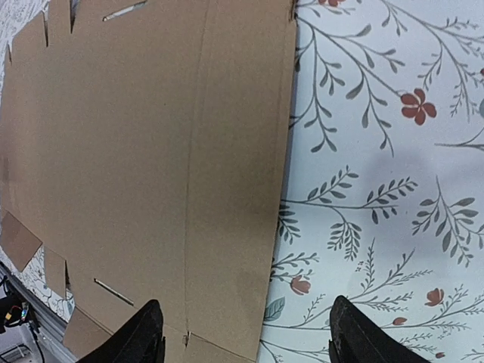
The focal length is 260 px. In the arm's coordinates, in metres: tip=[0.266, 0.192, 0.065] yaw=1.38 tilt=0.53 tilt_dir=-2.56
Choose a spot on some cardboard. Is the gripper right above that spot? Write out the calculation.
Cardboard: at (144, 125)
Spot straight below the gripper: (280, 266)
Error right in the picture ≈ -0.096 m
Error up in the picture ≈ 0.087 m
Picture right, in the arm's axes = (cos(yaw), sin(yaw)) = (cos(1.38), sin(1.38)) = (0.190, 0.982)
Picture up, in the arm's axes = (-sin(yaw), cos(yaw)) = (-0.982, 0.190)
Move = error right · picture right + error up · picture up = -0.096 · (0.190, 0.982) + 0.087 · (-0.982, 0.190) = (-0.104, -0.078) m
Target = tip + move = (0.266, 0.192) + (-0.104, -0.078) = (0.162, 0.114) m
Length of the move = √((-0.104)² + (-0.078)²) = 0.130 m
Lined up (within 0.02 m)? 0.130 ≥ 0.02, so no
